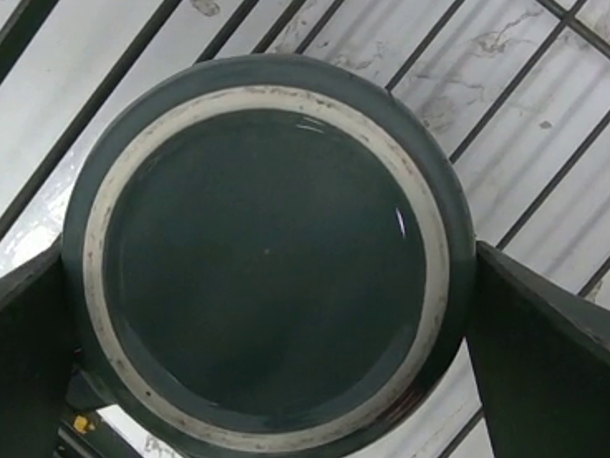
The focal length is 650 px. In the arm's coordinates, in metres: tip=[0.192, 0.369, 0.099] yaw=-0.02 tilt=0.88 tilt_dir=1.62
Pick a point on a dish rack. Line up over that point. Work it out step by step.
Dish rack: pixel (587, 125)
Going straight down, the gripper lands at: (272, 257)
Error right in the picture ≈ 0.103 m
Error up in the picture ≈ 0.035 m
Picture right, in the arm's axes = (cos(yaw), sin(yaw)) = (cos(-0.02), sin(-0.02)) = (1.000, -0.020)
Picture up, in the arm's axes = (-sin(yaw), cos(yaw)) = (0.020, 1.000)
Move = error right × picture right + error up × picture up = 0.103 × (1.000, -0.020) + 0.035 × (0.020, 1.000) = (0.104, 0.033) m
Target = tip + move = (0.192, 0.369) + (0.104, 0.033) = (0.296, 0.402) m
Distance to move = √(0.104² + 0.033²) = 0.109 m
Lined up to begin with (within 0.02 m)? 0.109 ≥ 0.02, so no
